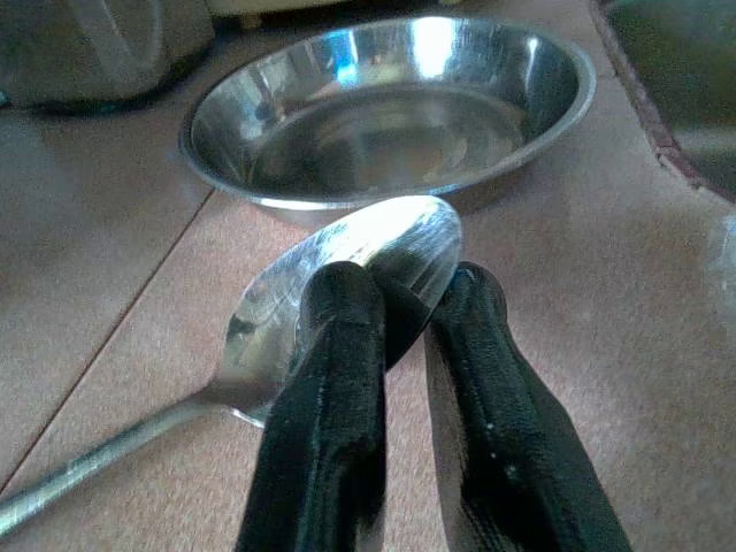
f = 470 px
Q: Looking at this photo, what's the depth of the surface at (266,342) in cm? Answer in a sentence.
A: The camera's distance to the surface at (266,342) comes out to 13.6cm.
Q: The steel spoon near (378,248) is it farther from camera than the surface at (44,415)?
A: No.
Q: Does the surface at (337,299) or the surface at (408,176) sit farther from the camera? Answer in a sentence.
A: Of the surface at (337,299) and the surface at (408,176), the one with the larger depth is the surface at (408,176).
